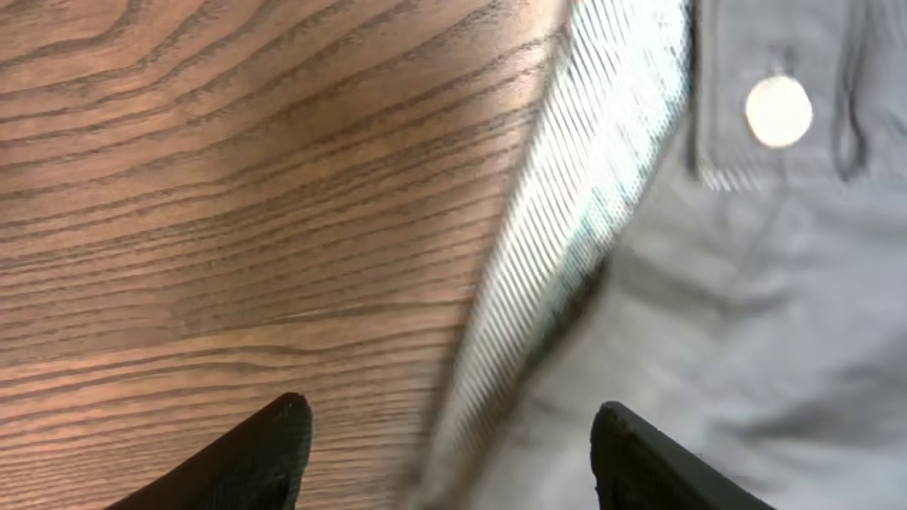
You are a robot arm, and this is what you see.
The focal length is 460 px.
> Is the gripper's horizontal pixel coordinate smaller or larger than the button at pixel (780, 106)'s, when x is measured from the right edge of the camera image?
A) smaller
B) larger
B)
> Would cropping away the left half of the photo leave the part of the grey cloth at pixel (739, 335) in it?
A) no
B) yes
B)
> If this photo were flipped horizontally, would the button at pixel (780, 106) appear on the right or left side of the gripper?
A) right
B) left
B)
